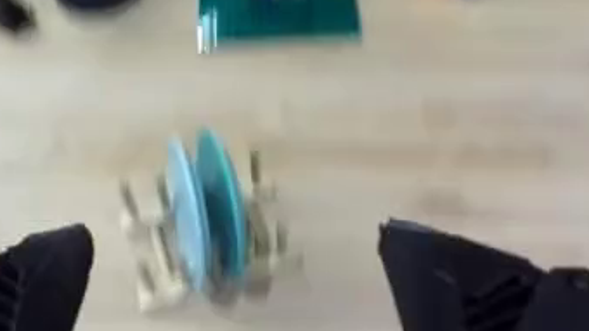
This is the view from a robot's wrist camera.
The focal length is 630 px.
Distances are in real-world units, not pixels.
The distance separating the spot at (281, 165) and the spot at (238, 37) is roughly 0.156 m.
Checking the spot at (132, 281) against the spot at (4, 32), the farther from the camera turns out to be the spot at (4, 32).
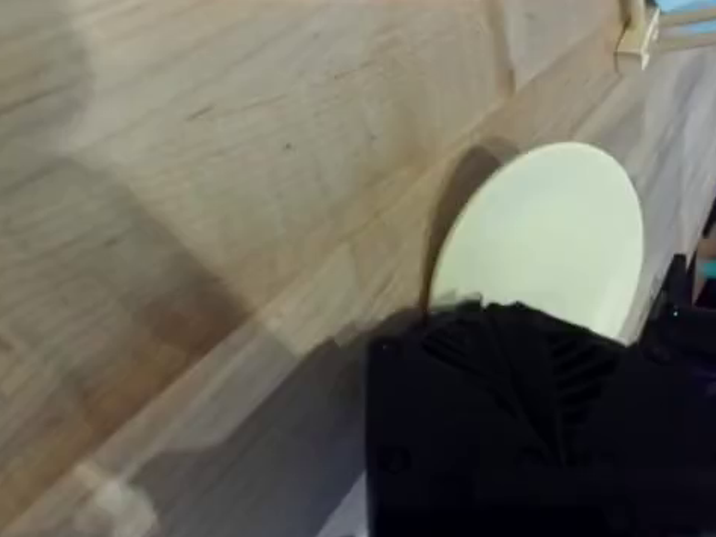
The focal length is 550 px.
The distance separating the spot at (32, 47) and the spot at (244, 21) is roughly 0.046 m.
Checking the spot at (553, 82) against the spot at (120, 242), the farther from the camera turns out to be the spot at (553, 82).
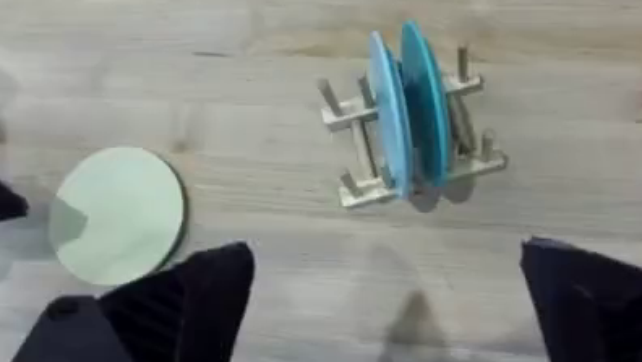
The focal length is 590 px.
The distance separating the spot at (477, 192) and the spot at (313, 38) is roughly 0.191 m.
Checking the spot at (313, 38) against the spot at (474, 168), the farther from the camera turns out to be the spot at (313, 38).
